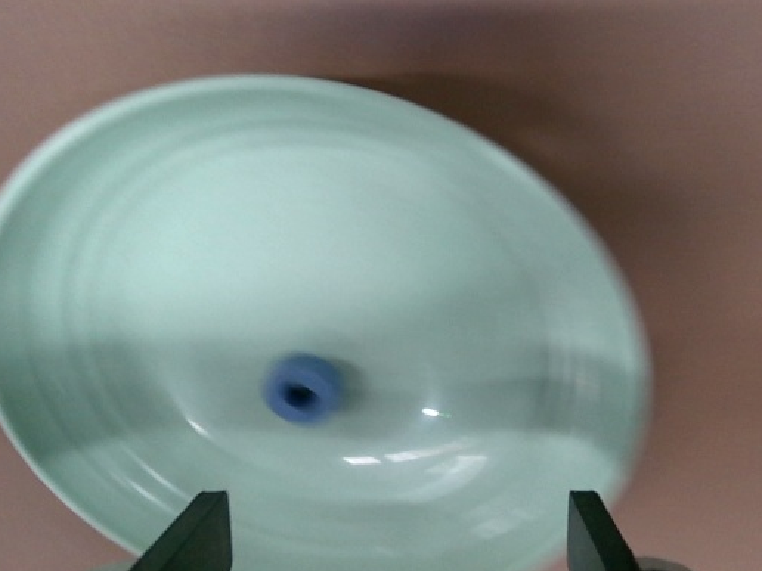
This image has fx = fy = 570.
Q: which way to nudge the arm for the green plate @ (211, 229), left or right
Tell me briefly.
A: Left, I think.
Q: What's the approach distance from the fingertips to the green plate (centimetres)? Tell me briefly.
A: Estimated 1.2cm.
Q: Check the wrist cam and decide if the hand goes up or down to aim at the green plate. Answer in a sentence.
A: That's a move up.
